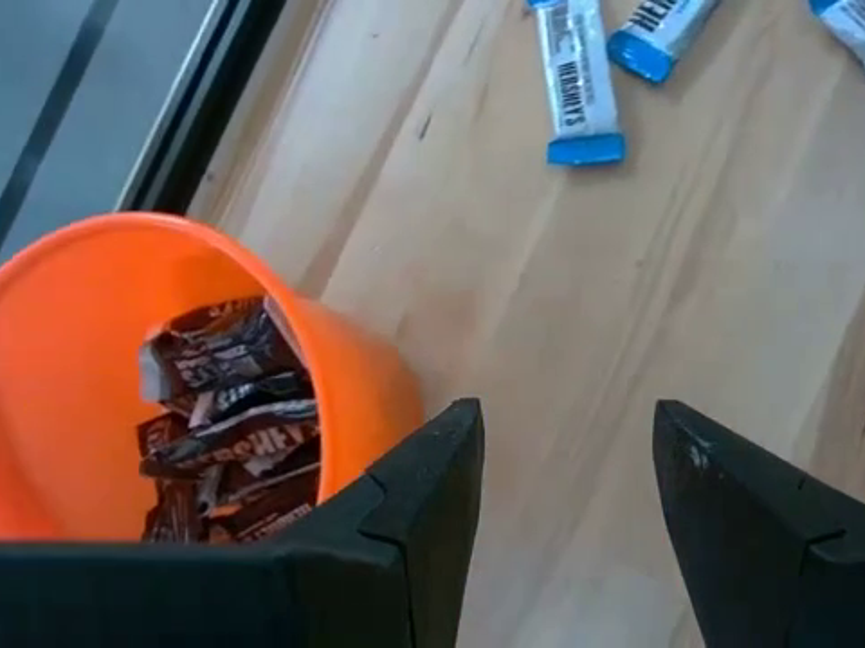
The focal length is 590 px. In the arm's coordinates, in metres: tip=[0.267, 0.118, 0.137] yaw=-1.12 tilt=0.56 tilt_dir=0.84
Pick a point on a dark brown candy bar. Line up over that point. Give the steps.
Dark brown candy bar: at (218, 348)
Spot straight below the gripper: (625, 427)
Error right in the picture ≈ -0.133 m
Error up in the picture ≈ 0.028 m
Picture right, in the arm's axes = (cos(yaw), sin(yaw)) = (cos(-1.12), sin(-1.12)) = (0.436, -0.900)
Picture up, in the arm's axes = (-sin(yaw), cos(yaw)) = (0.900, 0.436)
Move = error right * picture right + error up * picture up = -0.133 * (0.436, -0.900) + 0.028 * (0.900, 0.436) = (-0.033, 0.132) m
Target = tip + move = (0.267, 0.118) + (-0.033, 0.132) = (0.234, 0.250) m
Distance to move = sqrt((-0.033)^2 + 0.132^2) = 0.136 m
Lined up to begin with (within 0.02 m)? 0.136 >= 0.02, so no
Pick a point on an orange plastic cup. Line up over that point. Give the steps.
Orange plastic cup: at (42, 407)
Spot straight below the gripper: (625, 427)
Error right in the picture ≈ -0.204 m
Error up in the picture ≈ 0.008 m
Picture right, in the arm's axes = (cos(yaw), sin(yaw)) = (cos(-1.12), sin(-1.12)) = (0.436, -0.900)
Picture up, in the arm's axes = (-sin(yaw), cos(yaw)) = (0.900, 0.436)
Move = error right * picture right + error up * picture up = -0.204 * (0.436, -0.900) + 0.008 * (0.900, 0.436) = (-0.082, 0.187) m
Target = tip + move = (0.267, 0.118) + (-0.082, 0.187) = (0.185, 0.305) m
Distance to move = sqrt((-0.082)^2 + 0.187^2) = 0.204 m
Lined up to begin with (within 0.02 m)? 0.204 >= 0.02, so no
